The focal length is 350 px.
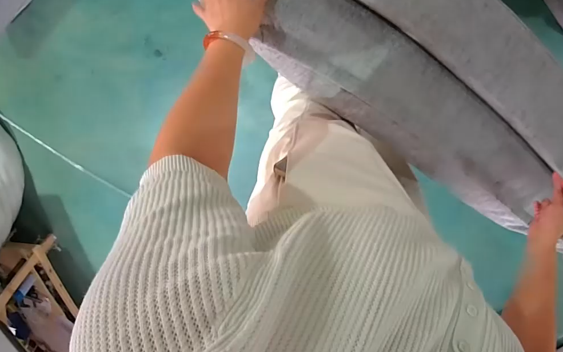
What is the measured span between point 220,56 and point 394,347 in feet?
1.12

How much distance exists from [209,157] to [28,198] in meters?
1.90

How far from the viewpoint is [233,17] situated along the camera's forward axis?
427 mm

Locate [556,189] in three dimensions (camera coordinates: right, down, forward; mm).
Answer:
(434, 8, 434)

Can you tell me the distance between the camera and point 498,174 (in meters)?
0.52

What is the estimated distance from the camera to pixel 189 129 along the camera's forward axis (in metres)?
0.34

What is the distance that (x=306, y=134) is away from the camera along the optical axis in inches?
20.62

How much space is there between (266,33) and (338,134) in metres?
0.19

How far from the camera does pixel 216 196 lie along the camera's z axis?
0.859ft

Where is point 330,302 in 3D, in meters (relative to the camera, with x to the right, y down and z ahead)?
(0.027, 0.071, 0.188)

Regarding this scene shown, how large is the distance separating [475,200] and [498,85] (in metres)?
0.23

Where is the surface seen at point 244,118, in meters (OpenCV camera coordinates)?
(-0.138, -0.220, 1.317)

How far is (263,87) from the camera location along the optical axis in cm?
123.1

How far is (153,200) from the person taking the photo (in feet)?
0.76

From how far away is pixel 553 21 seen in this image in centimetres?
87.8

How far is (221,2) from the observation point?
43.2cm
